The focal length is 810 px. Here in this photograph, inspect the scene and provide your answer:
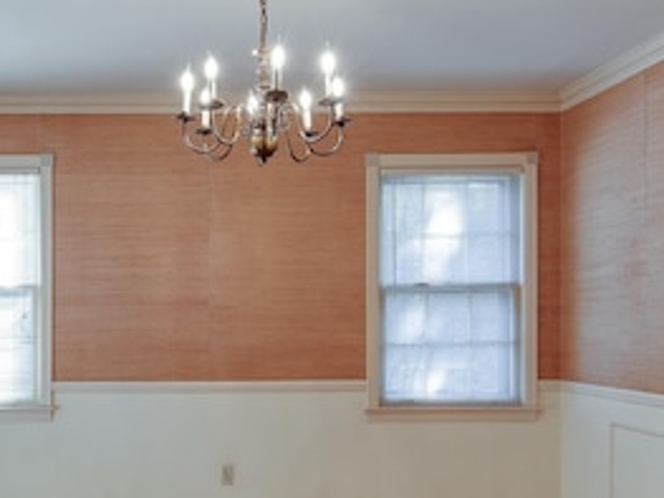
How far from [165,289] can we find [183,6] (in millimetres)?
1890

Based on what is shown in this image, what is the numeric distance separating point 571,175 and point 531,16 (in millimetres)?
1511

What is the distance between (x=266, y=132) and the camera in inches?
111

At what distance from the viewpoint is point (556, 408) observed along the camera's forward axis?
17.6 feet

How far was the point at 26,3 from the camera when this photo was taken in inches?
134

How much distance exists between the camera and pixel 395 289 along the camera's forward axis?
5230 mm

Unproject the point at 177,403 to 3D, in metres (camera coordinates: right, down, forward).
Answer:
(-0.95, 0.95, 4.87)

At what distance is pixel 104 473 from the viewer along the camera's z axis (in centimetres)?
473

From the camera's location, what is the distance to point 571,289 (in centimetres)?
531

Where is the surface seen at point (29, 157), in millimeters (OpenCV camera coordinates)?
(-1848, -566, 4772)

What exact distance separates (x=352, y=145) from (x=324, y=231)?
0.56 m

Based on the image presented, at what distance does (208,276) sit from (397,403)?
141 centimetres

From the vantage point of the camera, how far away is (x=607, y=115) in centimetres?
504

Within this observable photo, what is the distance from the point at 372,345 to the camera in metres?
5.14

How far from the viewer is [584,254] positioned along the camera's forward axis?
17.1ft

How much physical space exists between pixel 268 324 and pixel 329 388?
538mm

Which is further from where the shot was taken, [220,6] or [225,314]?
[225,314]

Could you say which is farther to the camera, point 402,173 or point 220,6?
point 402,173

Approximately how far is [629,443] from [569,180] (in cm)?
162

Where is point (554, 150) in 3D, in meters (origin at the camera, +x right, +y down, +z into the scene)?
(1.30, -0.58, 5.50)

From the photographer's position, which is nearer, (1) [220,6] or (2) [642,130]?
(1) [220,6]
